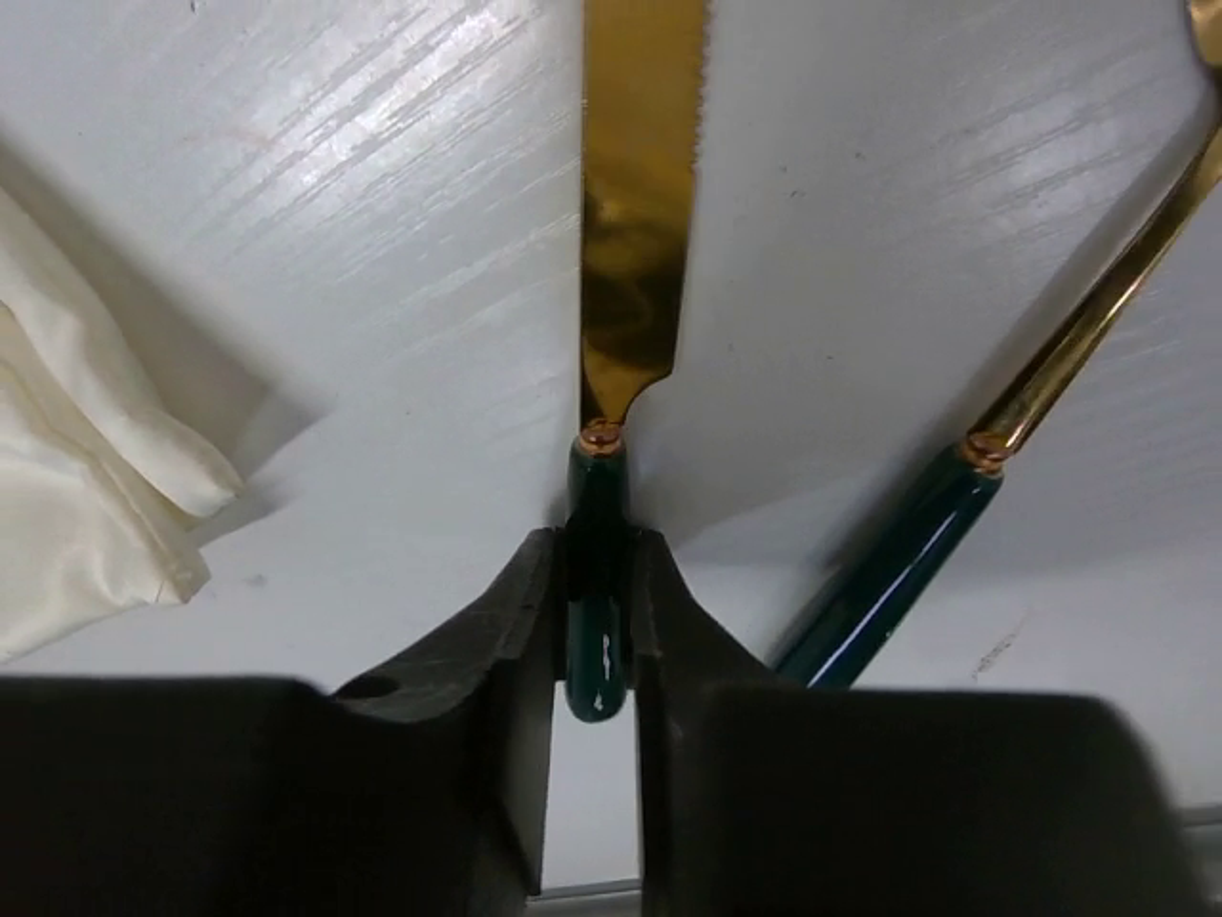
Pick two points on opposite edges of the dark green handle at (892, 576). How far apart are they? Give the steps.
Physical span: about 1.2 cm
Edge pixels: (866, 556), (919, 596)
Apparent span = sqrt((919 - 866)^2 + (596 - 556)^2) = 66 px
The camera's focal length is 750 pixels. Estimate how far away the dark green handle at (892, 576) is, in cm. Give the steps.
Distance from the camera = focal length * physical span / apparent span = 750 * 1.2 / 66 = 13.6 cm
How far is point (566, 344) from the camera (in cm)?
12.4
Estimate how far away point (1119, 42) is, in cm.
8.8
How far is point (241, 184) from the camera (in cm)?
11.3
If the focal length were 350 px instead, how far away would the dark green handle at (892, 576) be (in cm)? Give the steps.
Distance from the camera = focal length * physical span / apparent span = 350 * 1.2 / 66 = 6.4 cm
